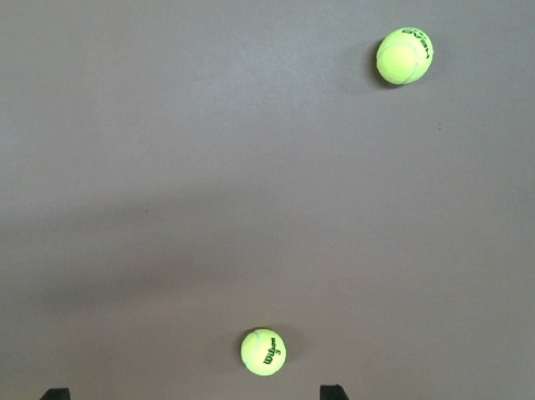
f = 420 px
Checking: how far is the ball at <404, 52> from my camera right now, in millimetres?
510 millimetres

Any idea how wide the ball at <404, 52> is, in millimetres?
65 millimetres

